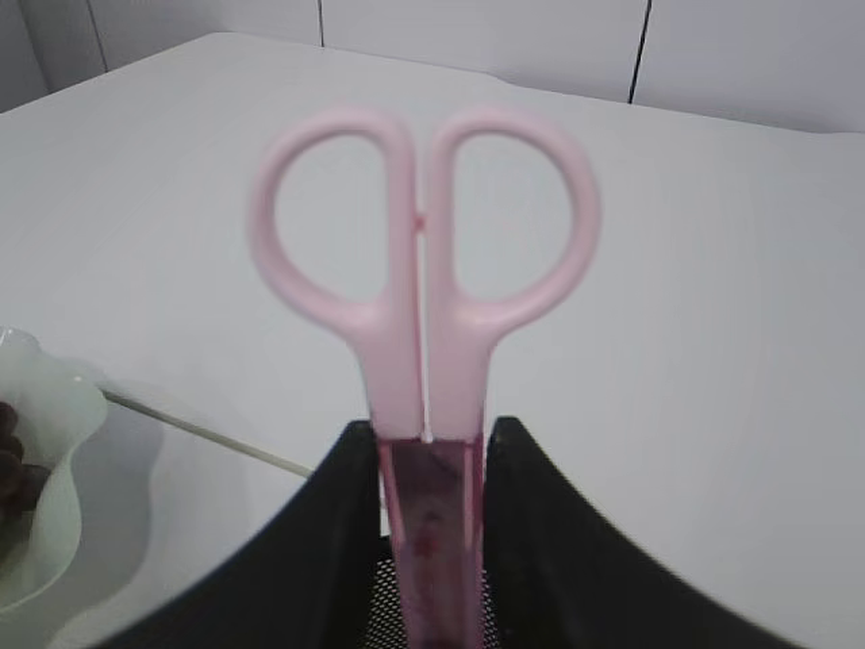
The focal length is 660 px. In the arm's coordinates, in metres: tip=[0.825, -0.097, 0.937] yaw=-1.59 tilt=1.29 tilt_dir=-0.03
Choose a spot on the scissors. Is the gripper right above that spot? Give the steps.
Scissors: pixel (430, 456)
Where the gripper would land: (428, 439)
Error right in the image ≈ 0.000 m
Error up in the image ≈ -0.008 m
Image right, in the arm's axes = (cos(yaw), sin(yaw)) = (cos(-1.59), sin(-1.59)) = (-0.019, -1.000)
Image up, in the arm's axes = (-sin(yaw), cos(yaw)) = (1.000, -0.019)
Move = error right × image right + error up × image up = 0.000 × (-0.019, -1.000) + (-0.008) × (1.000, -0.019) = (-0.008, 0.000) m
Goal = tip + move = (0.825, -0.097) + (-0.008, 0.000) = (0.817, -0.097) m
Length of the move = √((-0.008)² + 0.000²) = 0.008 m
Lined up (within 0.02 m)? 0.008 < 0.02, so yes
